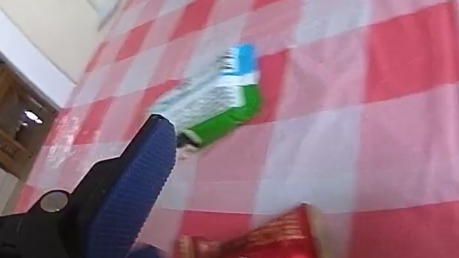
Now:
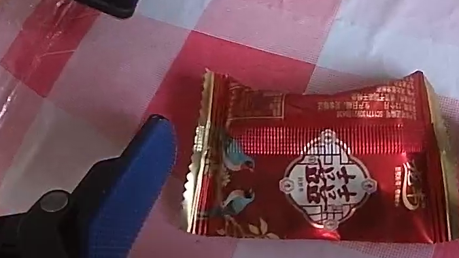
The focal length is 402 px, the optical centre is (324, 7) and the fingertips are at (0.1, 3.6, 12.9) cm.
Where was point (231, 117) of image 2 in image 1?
out of view
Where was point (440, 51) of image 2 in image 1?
[328, 180]
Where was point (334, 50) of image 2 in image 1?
[262, 200]
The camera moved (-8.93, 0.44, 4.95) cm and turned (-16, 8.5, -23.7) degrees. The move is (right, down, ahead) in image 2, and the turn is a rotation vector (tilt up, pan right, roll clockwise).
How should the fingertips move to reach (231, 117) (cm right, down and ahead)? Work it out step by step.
In image 1: out of view, so can't triangulate
Depth ~ 11.5 cm
Right of the camera ~ -2.8 cm
Down from the camera ~ 3.3 cm
Offset = (right, down, depth) - fingertips = (-2.8, 3.3, 11.5) - (0.1, 3.6, 12.9) = (-2.9, -0.3, -1.4) cm
Is that point where the fingertips would close? maybe
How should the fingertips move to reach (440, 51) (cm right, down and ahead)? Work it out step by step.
In image 1: (328, 180)
Lens distortion: large, but it mostly cancels out here
With the camera's turn undone = (328, 180) rotated by (16, -8.5, 23.7) degrees = (227, 39)
Parallax in x = 227 - 440 = -213 px
Pixels from centre = 227 - 324 = -97 px
Depth = (focal length * move right - pixels from centre * move ahead) / parallax = (402 * (-8.93) - (-97) * 4.95) / (-213) = (-3589.86 - (-480.15)) / (-213) = -3109.71 / (-213) = 14.6 cm
Right of the camera ~ 4.4 cm
Down from the camera ~ 1.7 cm
Offset = (right, down, depth) - fingertips = (4.4, 1.7, 14.6) - (0.1, 3.6, 12.9) = (4.3, -1.9, 1.7) cm
Is that point where the fingertips would close? no
